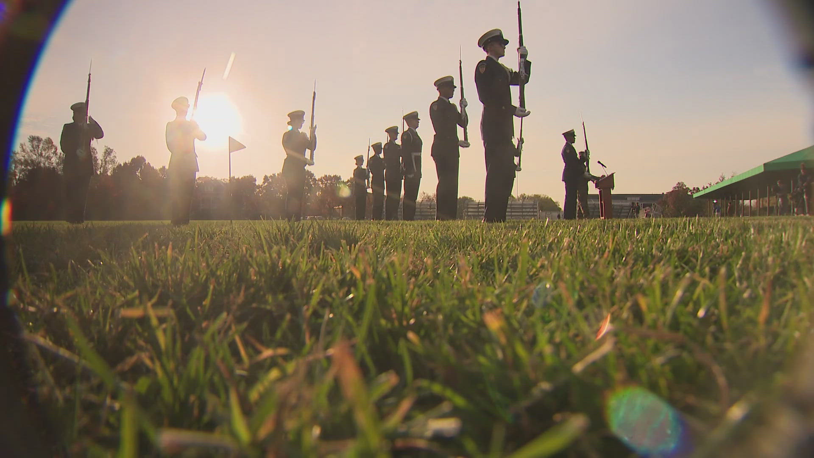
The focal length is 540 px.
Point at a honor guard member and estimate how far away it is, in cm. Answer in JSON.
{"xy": [497, 121], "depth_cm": 476.7}
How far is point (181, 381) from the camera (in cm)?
143.2
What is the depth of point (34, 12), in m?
1.67
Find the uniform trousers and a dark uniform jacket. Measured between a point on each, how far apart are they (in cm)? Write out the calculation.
Uniform trousers: at (498, 177), depth ≈ 485.7 cm
Dark uniform jacket: at (497, 98), depth ≈ 475.2 cm
Offset in the image plane ≈ 69.7 cm
Depth offset = 485.7 - 475.2 = 10.5 cm
Straight-line distance = √(offset in the image plane² + depth offset²) = √(69.7² + 10.5²) = 70.5 cm
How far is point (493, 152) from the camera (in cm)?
484.1
